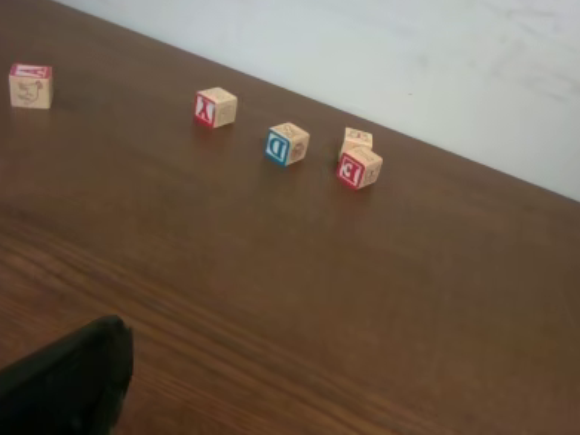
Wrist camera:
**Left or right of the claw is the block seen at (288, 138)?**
left

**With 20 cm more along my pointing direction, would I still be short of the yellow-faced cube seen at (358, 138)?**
yes

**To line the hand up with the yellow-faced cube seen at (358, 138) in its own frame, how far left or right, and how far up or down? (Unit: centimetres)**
left by 0.7; down by 11.5

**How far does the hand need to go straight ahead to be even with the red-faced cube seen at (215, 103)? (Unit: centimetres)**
40.1

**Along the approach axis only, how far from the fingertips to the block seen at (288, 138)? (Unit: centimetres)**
36.4

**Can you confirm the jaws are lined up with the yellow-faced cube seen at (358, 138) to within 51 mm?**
no

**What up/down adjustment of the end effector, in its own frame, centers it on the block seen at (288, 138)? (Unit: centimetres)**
down by 9.9

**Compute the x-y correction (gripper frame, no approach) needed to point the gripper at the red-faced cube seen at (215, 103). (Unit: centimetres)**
left by 15.2; down by 7.4

